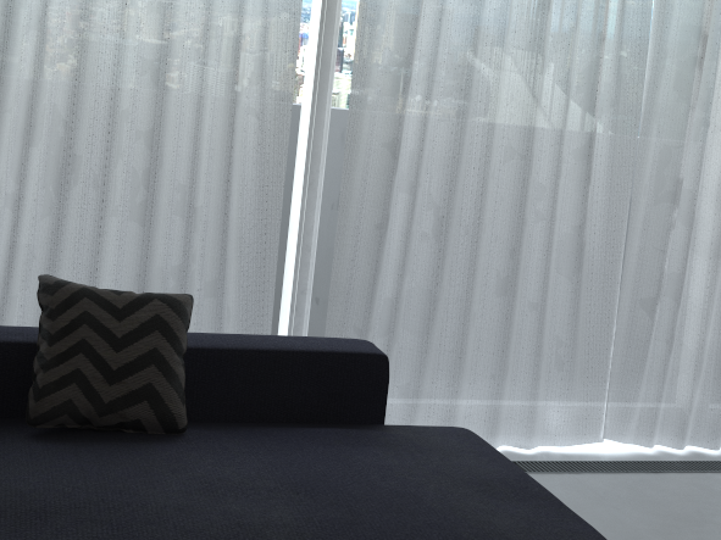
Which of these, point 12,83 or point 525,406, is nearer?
point 12,83

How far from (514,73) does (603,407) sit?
4.22ft

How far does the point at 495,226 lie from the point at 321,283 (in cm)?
65

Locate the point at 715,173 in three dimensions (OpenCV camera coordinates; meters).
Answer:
(1.33, -0.36, 4.09)

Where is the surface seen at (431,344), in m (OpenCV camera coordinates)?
(0.24, 0.25, 3.80)

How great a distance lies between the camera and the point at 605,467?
396 centimetres

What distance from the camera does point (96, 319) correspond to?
274 cm

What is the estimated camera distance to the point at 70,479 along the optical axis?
234cm

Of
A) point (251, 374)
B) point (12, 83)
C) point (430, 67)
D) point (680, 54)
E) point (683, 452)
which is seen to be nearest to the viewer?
point (251, 374)

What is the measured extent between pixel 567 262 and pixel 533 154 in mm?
430

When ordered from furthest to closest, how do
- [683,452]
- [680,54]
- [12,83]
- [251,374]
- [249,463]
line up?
[683,452] > [680,54] > [12,83] > [251,374] > [249,463]

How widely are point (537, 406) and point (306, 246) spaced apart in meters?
1.03

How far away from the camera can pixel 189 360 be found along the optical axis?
2.93 m

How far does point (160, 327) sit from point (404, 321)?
122 cm

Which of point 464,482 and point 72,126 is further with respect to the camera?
point 72,126

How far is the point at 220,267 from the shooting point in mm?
3542

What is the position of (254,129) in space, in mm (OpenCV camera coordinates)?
(-351, -463, 3530)

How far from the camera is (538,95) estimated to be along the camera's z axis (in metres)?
3.73

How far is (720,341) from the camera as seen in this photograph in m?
4.23

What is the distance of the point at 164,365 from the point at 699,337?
2255 millimetres

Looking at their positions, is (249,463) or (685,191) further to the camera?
(685,191)

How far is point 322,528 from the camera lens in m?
2.32

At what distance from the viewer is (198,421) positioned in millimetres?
2967
